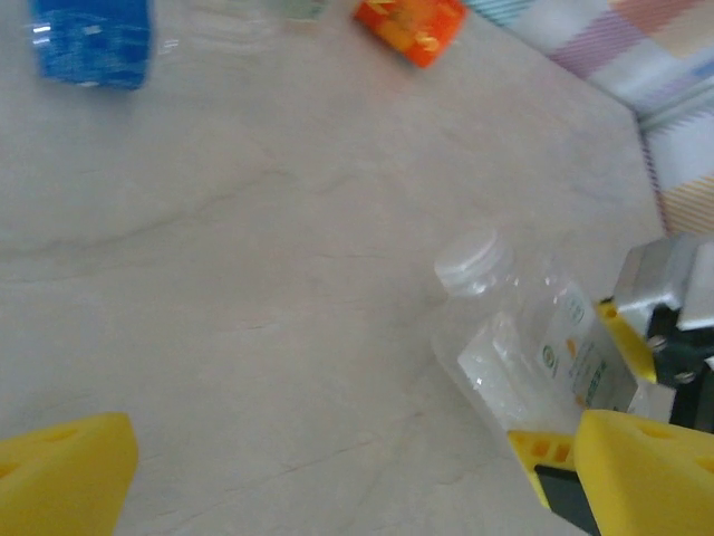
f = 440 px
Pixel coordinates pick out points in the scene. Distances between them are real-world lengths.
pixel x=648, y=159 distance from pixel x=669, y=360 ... 66.6 cm
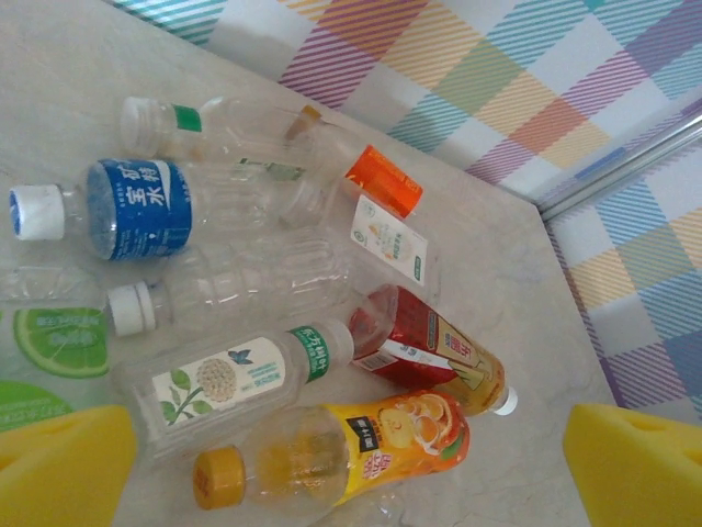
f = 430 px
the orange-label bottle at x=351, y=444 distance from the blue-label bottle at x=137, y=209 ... 19.0 cm
